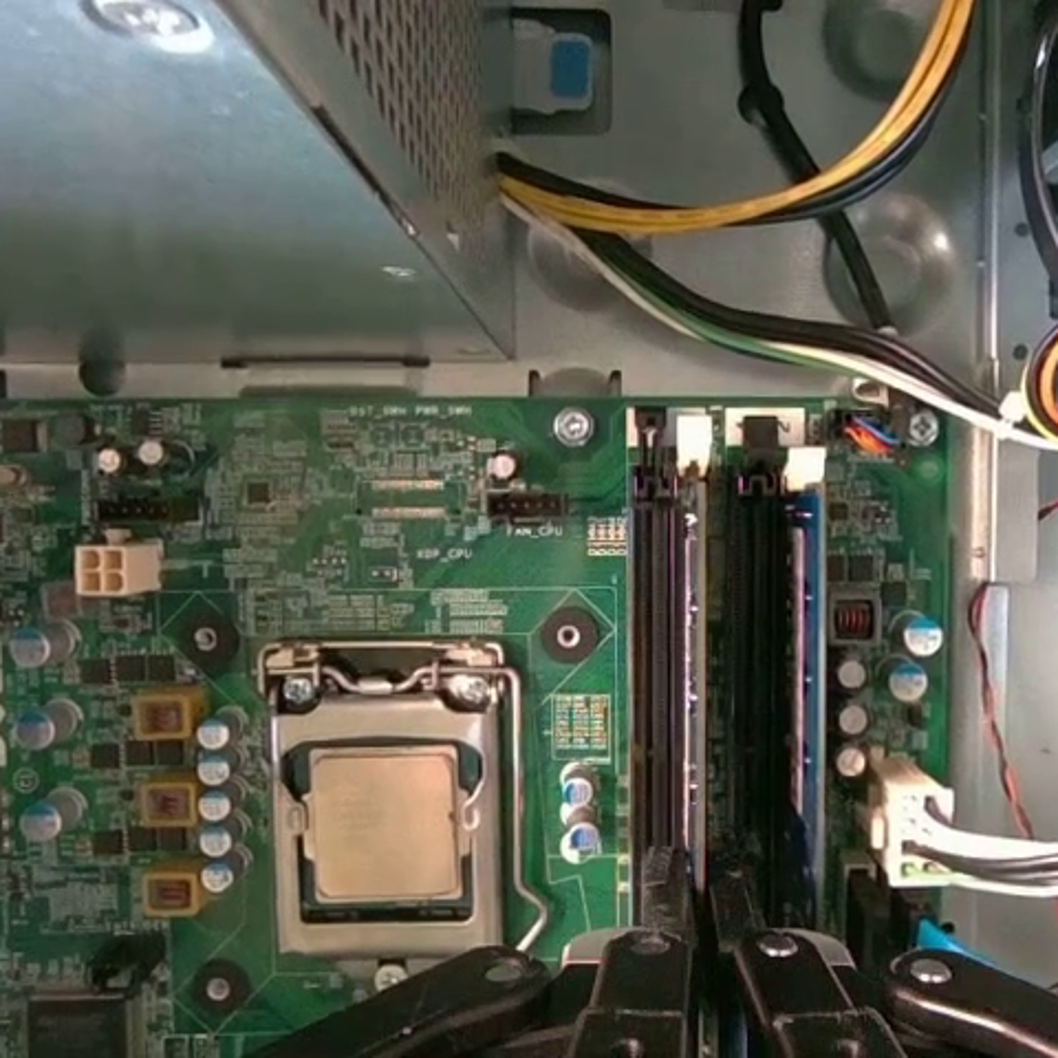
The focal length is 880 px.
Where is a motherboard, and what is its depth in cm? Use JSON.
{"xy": [340, 695], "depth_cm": 17.9}
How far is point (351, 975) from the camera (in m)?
0.184
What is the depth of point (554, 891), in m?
0.186
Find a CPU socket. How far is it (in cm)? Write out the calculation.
Pixel: (389, 832)
Edges: (389, 642), (389, 955)
Apparent size = 955 − 642 = 313 px
Physical size ≈ 6.6 cm
Depth = focal length × physical size ÷ apparent size = 880 × 6.6 ÷ 313 = 18.6 cm
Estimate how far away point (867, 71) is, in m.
0.191
